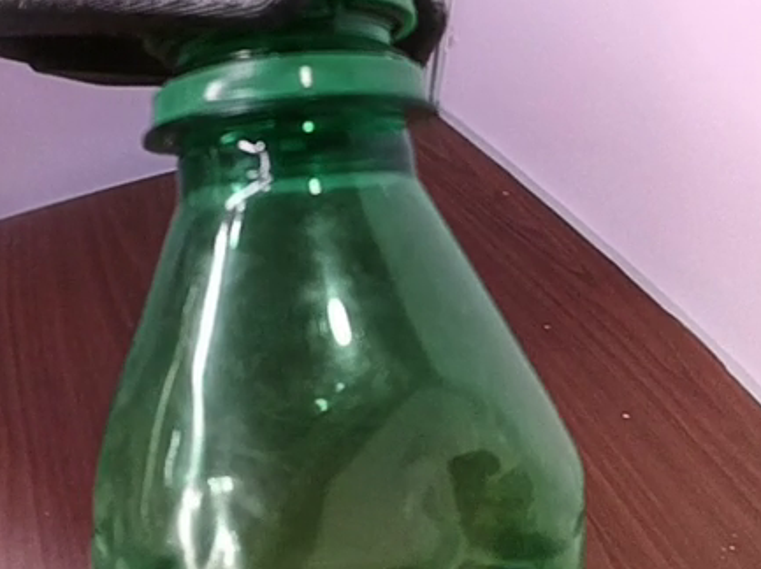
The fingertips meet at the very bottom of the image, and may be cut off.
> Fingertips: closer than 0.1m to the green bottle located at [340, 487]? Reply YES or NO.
YES
